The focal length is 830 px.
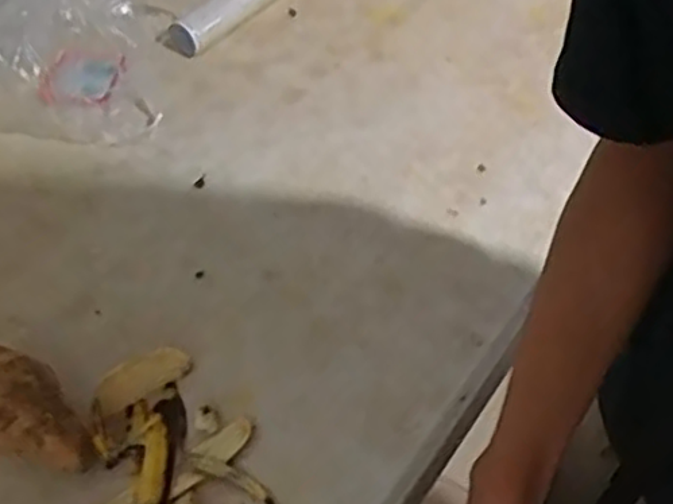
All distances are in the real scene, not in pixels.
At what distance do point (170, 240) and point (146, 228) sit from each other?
0.097 feet

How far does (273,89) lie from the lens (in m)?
0.903

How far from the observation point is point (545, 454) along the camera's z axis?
1.573 feet

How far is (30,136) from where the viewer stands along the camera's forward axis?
852 millimetres

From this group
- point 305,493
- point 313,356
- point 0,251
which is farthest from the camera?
point 0,251

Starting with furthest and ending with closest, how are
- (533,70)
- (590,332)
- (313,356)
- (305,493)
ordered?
(533,70) → (313,356) → (305,493) → (590,332)

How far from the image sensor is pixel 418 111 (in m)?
0.856

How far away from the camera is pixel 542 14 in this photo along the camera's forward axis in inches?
36.17

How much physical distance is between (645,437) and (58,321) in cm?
47.9

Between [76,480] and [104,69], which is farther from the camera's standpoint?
[104,69]

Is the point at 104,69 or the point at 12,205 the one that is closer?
the point at 12,205

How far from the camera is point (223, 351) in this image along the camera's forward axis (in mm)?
690

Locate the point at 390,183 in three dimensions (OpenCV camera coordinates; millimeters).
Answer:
(52, -66, 798)

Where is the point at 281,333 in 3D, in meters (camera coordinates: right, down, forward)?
(-0.046, 0.067, 0.699)

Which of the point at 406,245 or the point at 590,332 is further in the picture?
the point at 406,245

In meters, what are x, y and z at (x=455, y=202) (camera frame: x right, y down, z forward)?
(0.111, -0.046, 0.773)

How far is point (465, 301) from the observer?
70.1 cm

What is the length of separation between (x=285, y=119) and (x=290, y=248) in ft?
0.566

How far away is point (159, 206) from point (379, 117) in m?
0.240

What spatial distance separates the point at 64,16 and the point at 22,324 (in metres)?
0.315

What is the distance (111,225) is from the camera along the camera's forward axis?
2.588ft

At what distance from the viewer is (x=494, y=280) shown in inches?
27.95

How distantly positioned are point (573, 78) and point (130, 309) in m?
0.435
